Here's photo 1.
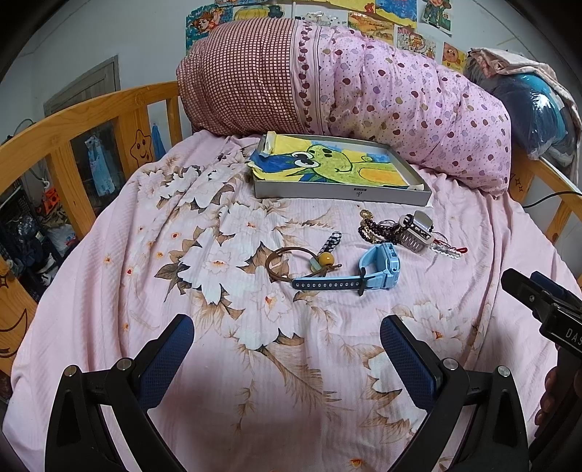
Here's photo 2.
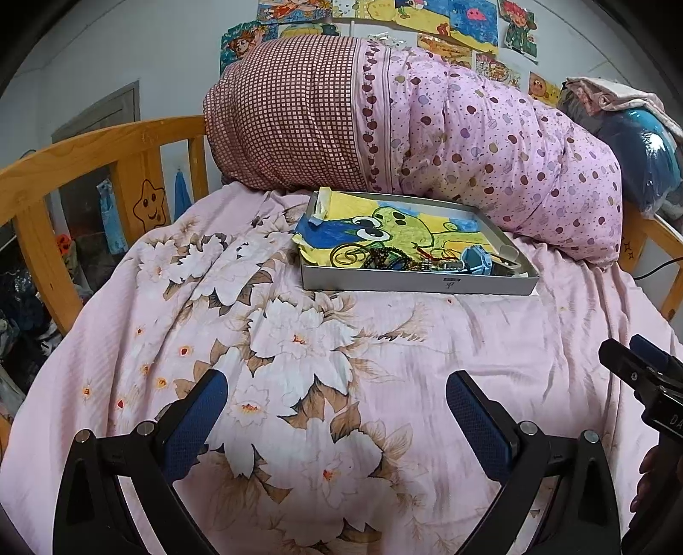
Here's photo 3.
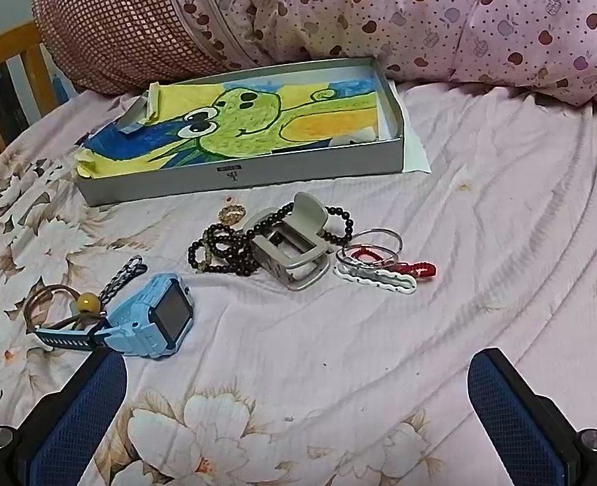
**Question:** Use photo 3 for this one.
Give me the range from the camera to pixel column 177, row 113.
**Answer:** I'd say 55.1 cm.

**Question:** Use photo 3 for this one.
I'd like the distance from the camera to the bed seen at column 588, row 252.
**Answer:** Depth: 23.3 cm.

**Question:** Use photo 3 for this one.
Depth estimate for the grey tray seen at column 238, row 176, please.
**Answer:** Close to 37.8 cm.

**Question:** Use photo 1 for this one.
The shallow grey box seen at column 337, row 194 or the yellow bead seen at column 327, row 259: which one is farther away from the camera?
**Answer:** The shallow grey box is farther.

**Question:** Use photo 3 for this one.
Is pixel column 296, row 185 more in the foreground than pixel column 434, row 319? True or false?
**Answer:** false

